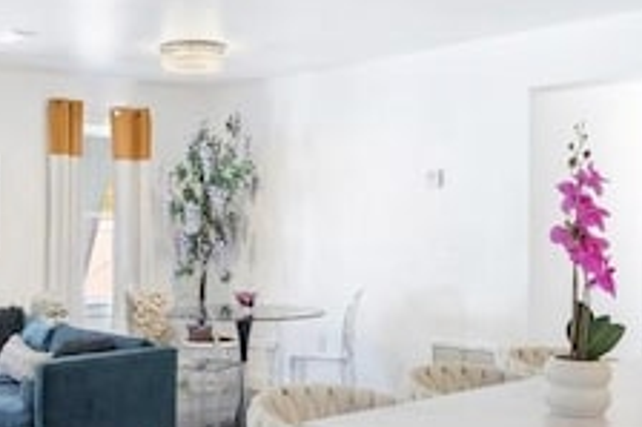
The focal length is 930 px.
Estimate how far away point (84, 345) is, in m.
5.057
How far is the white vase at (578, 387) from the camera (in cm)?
207.8
